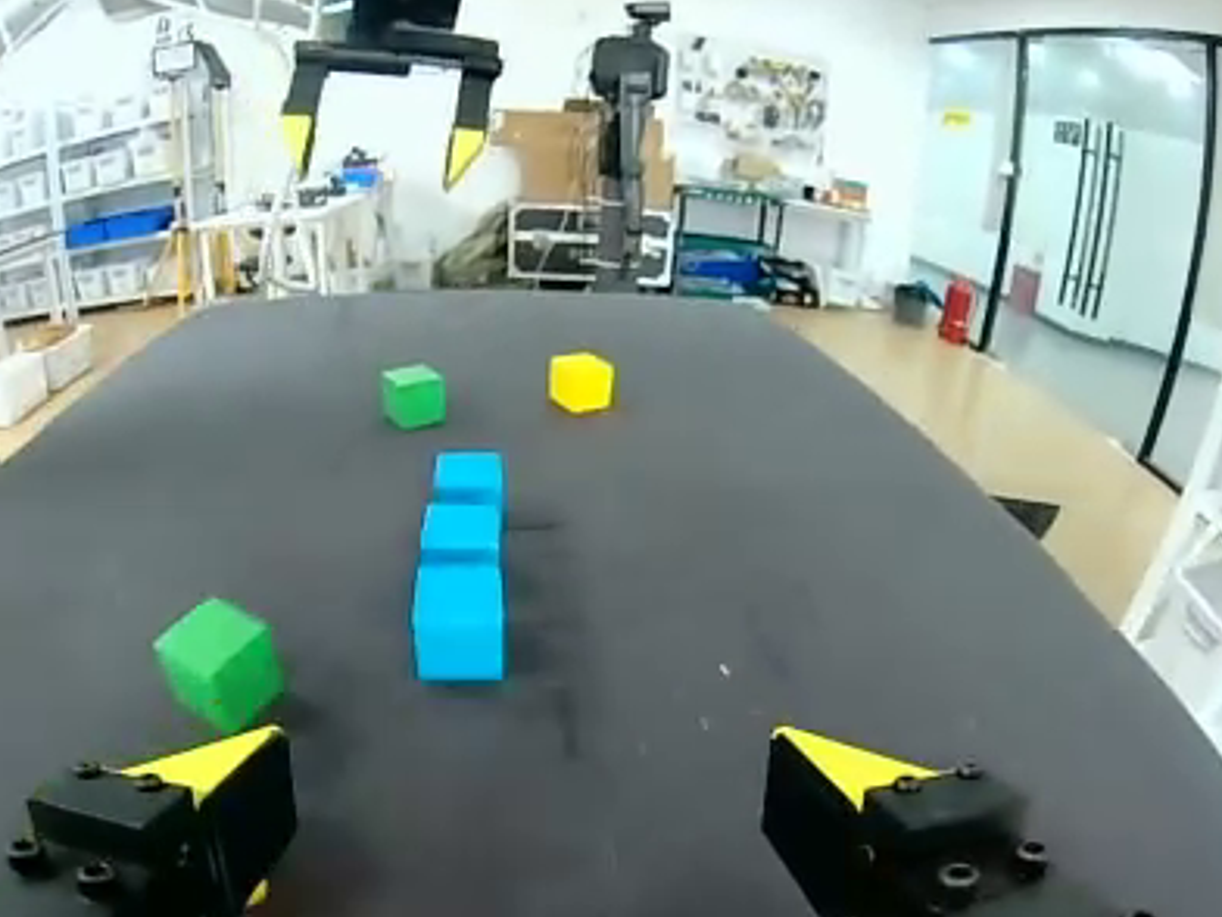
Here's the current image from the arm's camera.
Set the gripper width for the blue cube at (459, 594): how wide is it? about 3.0 centimetres
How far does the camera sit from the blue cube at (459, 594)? about 22.3 centimetres
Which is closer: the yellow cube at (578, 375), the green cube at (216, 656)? the green cube
